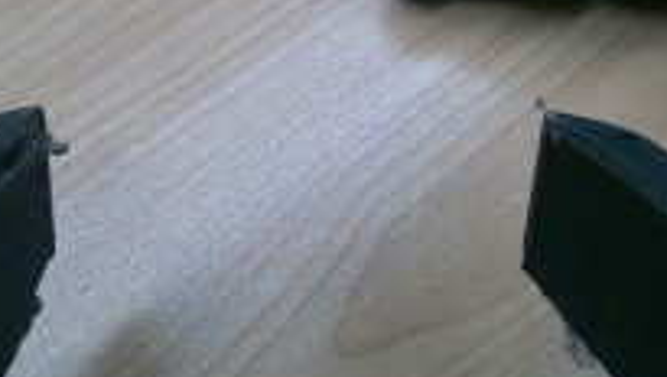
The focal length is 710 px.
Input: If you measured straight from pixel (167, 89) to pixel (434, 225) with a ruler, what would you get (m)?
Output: ~0.059 m
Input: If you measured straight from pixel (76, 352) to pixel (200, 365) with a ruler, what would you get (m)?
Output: ~0.021 m
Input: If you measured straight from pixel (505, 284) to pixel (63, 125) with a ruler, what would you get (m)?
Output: ~0.087 m
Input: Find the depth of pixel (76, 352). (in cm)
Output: ~11.5 cm
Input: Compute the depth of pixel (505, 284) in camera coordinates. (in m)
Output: ~0.128 m
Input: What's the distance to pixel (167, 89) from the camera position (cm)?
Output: ~14.1 cm
